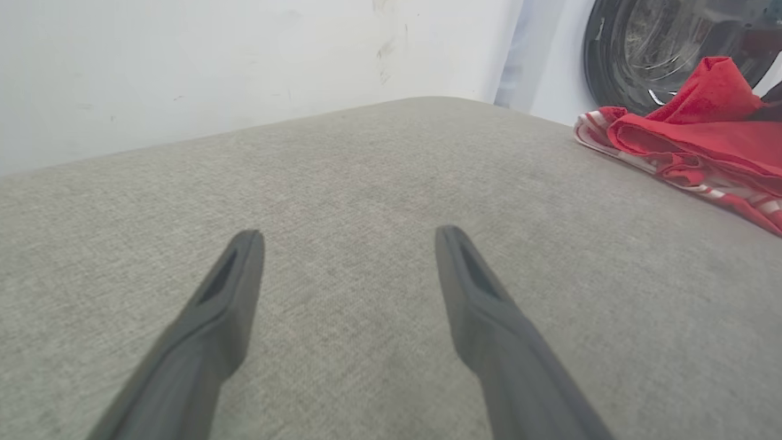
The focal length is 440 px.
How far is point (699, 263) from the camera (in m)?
0.244
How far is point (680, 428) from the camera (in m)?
0.142
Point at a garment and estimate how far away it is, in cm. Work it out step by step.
Position in the image: (740, 159)
Opposite edges: (686, 190), (740, 73)
Span in pixels = √((740 - 686)² + (190 - 73)²) = 129 px
True span ≈ 8.9 cm
Distance from the camera = focal length × true span / span in pixels = 440 × 8.9 / 129 = 30.4 cm
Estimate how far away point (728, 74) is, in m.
0.289
